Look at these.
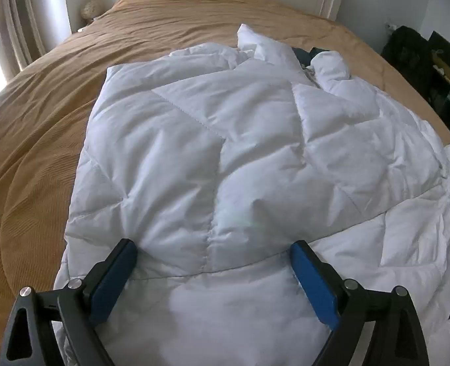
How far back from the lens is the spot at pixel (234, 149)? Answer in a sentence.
In camera coordinates, the spot at pixel (234, 149) has a depth of 0.131 meters.
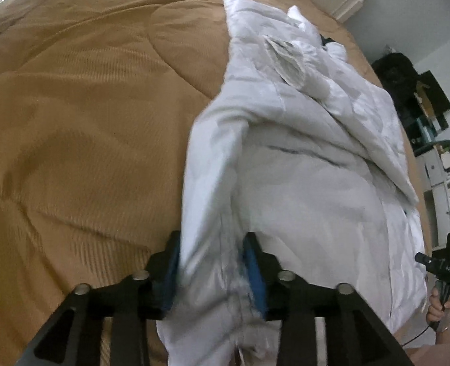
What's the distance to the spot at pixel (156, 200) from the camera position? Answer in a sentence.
The spot at pixel (156, 200) has a depth from the camera of 0.112 meters.
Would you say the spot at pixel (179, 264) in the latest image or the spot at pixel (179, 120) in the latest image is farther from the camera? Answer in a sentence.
Between the spot at pixel (179, 264) in the latest image and the spot at pixel (179, 120) in the latest image, the greater distance from the camera belongs to the spot at pixel (179, 120) in the latest image.
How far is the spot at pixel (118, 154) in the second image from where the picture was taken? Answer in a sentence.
The range from the camera to the spot at pixel (118, 154) in the second image is 0.109 meters.
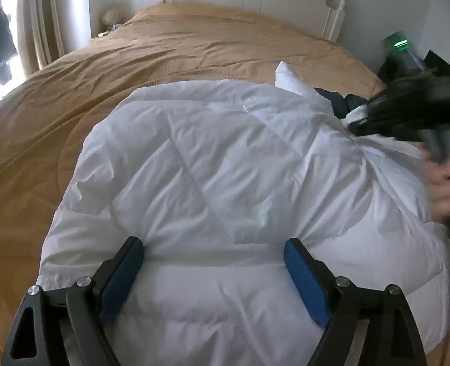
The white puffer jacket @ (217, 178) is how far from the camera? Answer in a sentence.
The white puffer jacket @ (217, 178) lies at roughly 0.127 meters from the camera.
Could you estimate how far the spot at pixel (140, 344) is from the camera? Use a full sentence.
The camera's distance to the spot at pixel (140, 344) comes out to 0.061 meters.
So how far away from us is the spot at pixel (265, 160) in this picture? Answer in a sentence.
From where the picture was taken, the spot at pixel (265, 160) is about 0.135 meters away.
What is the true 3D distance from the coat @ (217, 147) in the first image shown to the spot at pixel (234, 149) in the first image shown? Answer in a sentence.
The distance of the coat @ (217, 147) in the first image shown from the spot at pixel (234, 149) in the first image shown is about 0.011 meters.
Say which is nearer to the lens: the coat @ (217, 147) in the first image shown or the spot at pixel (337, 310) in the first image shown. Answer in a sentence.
In the comparison between the coat @ (217, 147) in the first image shown and the spot at pixel (337, 310) in the first image shown, the closer to the camera is the spot at pixel (337, 310) in the first image shown.
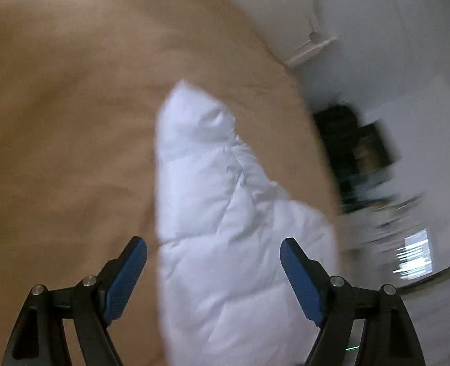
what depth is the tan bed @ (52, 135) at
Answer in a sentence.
The distance between the lens and the tan bed @ (52, 135) is 0.114 meters.
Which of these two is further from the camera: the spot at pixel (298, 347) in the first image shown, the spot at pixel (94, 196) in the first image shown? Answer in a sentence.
Of the spot at pixel (298, 347) in the first image shown and the spot at pixel (94, 196) in the first image shown, the more distant from the viewpoint is the spot at pixel (94, 196) in the first image shown.
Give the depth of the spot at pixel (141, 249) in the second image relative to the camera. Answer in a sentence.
The distance between the lens and the spot at pixel (141, 249) in the second image is 0.098 meters.
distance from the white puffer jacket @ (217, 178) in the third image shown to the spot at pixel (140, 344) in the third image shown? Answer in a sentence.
The distance from the white puffer jacket @ (217, 178) in the third image shown to the spot at pixel (140, 344) in the third image shown is 0.104 meters.
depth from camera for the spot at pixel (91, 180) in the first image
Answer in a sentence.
The camera sees the spot at pixel (91, 180) in the first image at a depth of 0.112 meters.
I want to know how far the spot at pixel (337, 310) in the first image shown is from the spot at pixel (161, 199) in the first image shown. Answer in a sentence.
A string stretched from the spot at pixel (337, 310) in the first image shown to the spot at pixel (161, 199) in the first image shown would measure 0.104 meters.
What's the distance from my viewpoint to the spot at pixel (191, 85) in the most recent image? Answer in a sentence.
Measured from the camera, the spot at pixel (191, 85) in the most recent image is 0.286 meters away.
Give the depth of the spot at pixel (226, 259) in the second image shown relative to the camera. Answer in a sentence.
The distance between the lens and the spot at pixel (226, 259) in the second image shown is 0.095 meters.
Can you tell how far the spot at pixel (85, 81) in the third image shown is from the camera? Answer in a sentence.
From where the picture was taken, the spot at pixel (85, 81) in the third image shown is about 0.263 meters away.
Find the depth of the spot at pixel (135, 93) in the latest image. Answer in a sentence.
In camera coordinates, the spot at pixel (135, 93) in the latest image has a depth of 0.198 meters.
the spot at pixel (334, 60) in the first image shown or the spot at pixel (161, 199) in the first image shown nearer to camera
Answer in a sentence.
Looking at the spot at pixel (334, 60) in the first image shown and the spot at pixel (161, 199) in the first image shown, what sits nearer the lens is the spot at pixel (161, 199) in the first image shown.
